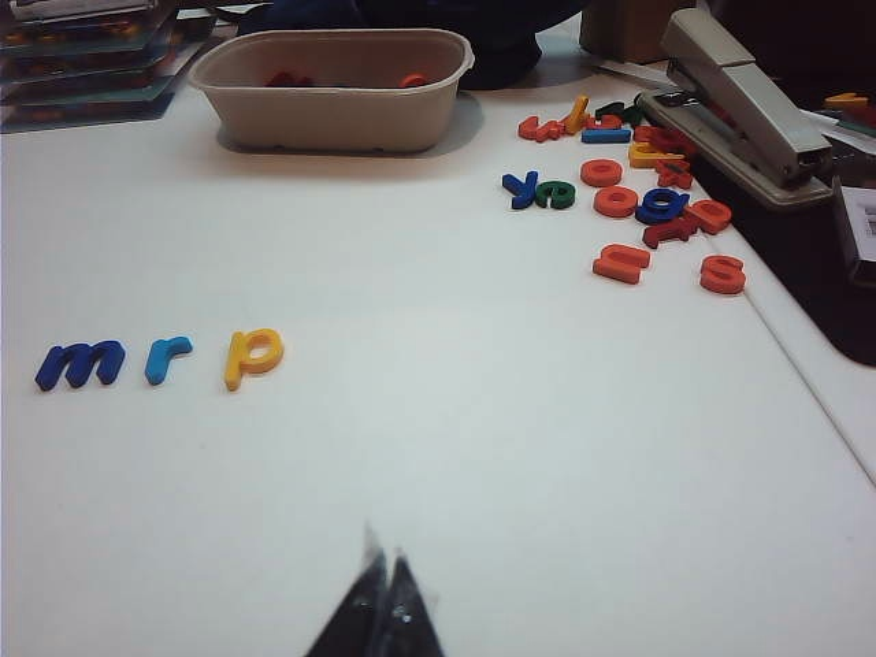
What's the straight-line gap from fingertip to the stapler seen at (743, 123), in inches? Looks like 13.9in.
